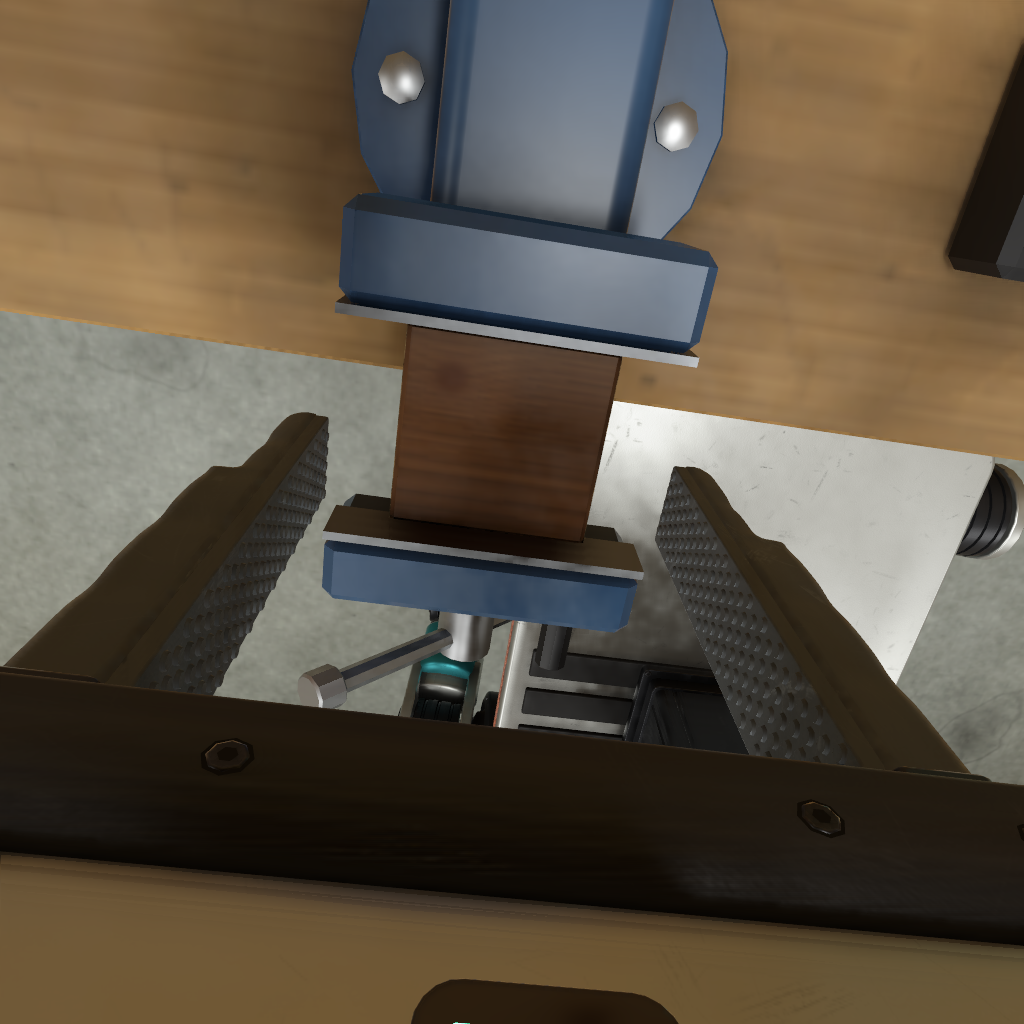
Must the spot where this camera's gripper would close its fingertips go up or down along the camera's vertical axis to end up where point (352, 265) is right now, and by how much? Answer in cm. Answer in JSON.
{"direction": "up", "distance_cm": 6.2}

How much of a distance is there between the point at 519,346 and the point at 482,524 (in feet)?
0.211

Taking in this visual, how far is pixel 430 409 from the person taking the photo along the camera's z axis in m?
0.244

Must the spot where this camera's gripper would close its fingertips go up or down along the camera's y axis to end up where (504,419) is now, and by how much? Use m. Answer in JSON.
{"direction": "up", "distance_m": 0.022}

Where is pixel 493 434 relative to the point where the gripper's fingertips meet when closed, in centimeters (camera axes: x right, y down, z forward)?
(-0.2, -1.7, 4.0)

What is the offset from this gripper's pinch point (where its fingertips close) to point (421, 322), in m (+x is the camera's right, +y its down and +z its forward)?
(-0.023, -0.047, 0.009)

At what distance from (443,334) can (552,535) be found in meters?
0.080

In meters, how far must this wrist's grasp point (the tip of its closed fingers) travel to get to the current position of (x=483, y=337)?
0.054

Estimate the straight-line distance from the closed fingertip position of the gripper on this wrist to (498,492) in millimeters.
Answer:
48

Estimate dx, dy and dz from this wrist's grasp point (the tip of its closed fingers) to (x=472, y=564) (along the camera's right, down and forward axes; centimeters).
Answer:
(-1.0, 2.7, 4.4)

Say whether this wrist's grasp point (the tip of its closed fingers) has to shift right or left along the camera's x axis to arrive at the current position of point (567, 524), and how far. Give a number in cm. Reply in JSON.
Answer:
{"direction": "right", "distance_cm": 2.4}

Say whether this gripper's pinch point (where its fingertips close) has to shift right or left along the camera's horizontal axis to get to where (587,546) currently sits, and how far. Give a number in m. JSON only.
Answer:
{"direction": "right", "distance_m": 0.031}

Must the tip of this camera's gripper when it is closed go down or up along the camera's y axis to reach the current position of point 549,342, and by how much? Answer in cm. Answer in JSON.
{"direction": "up", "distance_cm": 4.2}

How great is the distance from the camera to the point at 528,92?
0.764 ft

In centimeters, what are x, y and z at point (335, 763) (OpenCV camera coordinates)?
(-1.7, 2.4, 7.0)

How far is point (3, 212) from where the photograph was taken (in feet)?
1.058

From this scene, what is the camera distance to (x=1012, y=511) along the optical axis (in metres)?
0.670

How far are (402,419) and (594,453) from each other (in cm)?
6.6

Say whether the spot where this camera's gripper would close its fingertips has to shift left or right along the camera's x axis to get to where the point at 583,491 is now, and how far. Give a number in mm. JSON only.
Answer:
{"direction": "right", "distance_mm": 29}

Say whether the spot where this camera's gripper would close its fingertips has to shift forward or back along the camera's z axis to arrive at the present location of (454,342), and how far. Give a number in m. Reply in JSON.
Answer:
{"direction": "forward", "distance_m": 0.027}
